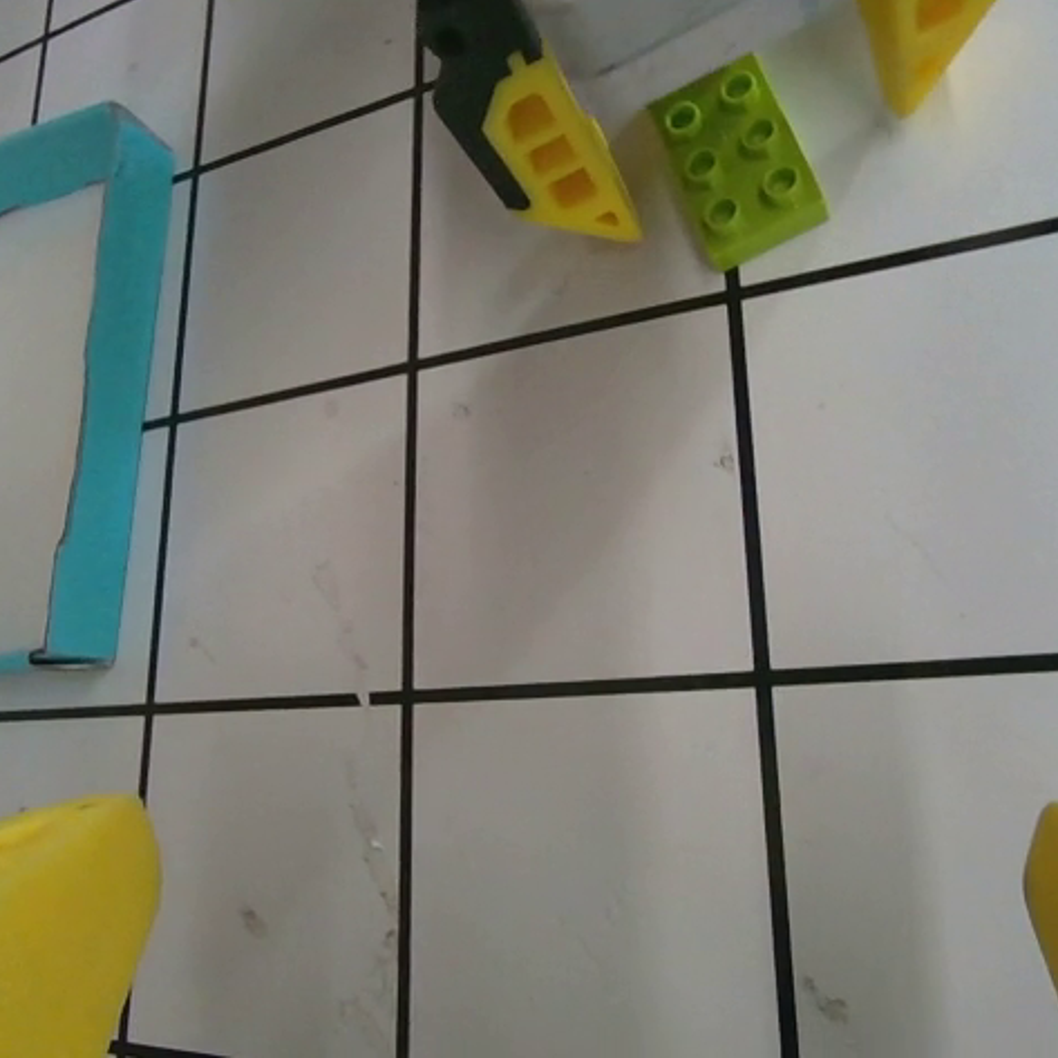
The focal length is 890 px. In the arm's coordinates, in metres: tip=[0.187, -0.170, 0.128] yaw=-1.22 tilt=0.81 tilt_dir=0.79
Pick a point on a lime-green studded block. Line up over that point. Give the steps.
Lime-green studded block: at (750, 186)
Going straight down, the gripper lands at: (805, 801)
Offset right in the image ~ -0.003 m
Offset up in the image ~ 0.152 m
Image right, in the arm's axes = (cos(yaw), sin(yaw)) = (cos(-1.22), sin(-1.22)) = (0.344, -0.939)
Image up, in the arm's axes = (-sin(yaw), cos(yaw)) = (0.939, 0.344)
Move = offset right * image right + offset up * image up = -0.003 * (0.344, -0.939) + 0.152 * (0.939, 0.344) = (0.142, 0.055) m
Goal = tip + move = (0.187, -0.170) + (0.142, 0.055) = (0.329, -0.115) m
Distance to move = sqrt(0.142**2 + 0.055**2) = 0.152 m
Lined up to begin with (within 0.02 m)? 0.152 >= 0.02, so no
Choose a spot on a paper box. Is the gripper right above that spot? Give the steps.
Paper box: at (14, 258)
Going straight down, the gripper lands at: (805, 801)
Offset right in the image ~ -0.313 m
Offset up in the image ~ 0.212 m
Image right, in the arm's axes = (cos(yaw), sin(yaw)) = (cos(-1.22), sin(-1.22)) = (0.344, -0.939)
Image up, in the arm's axes = (-sin(yaw), cos(yaw)) = (0.939, 0.344)
Move = offset right * image right + offset up * image up = -0.313 * (0.344, -0.939) + 0.212 * (0.939, 0.344) = (0.091, 0.367) m
Goal = tip + move = (0.187, -0.170) + (0.091, 0.367) = (0.278, 0.197) m
Distance to move = sqrt(0.091**2 + 0.367**2) = 0.378 m
Lined up (within 0.02 m)? 0.378 >= 0.02, so no
